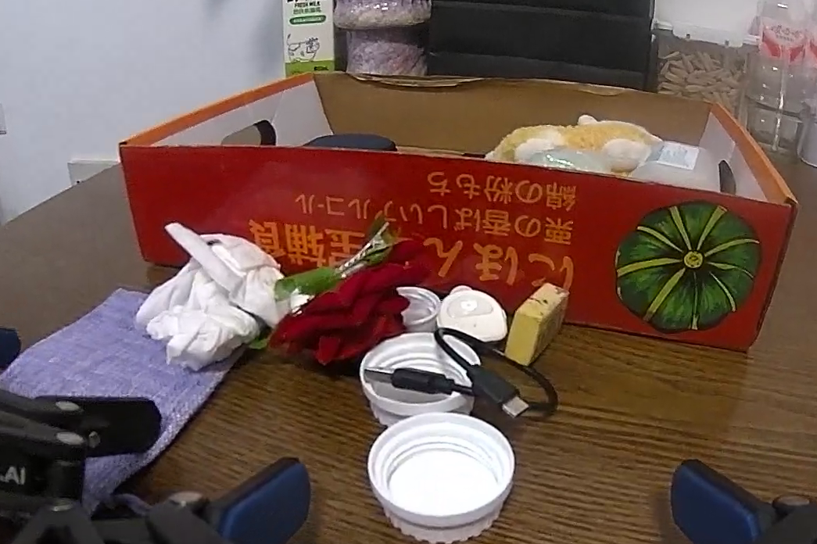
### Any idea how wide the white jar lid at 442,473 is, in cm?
4.0 cm

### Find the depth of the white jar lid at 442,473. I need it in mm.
163 mm

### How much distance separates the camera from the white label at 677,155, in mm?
261 mm

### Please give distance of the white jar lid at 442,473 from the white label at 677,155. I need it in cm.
18.8 cm

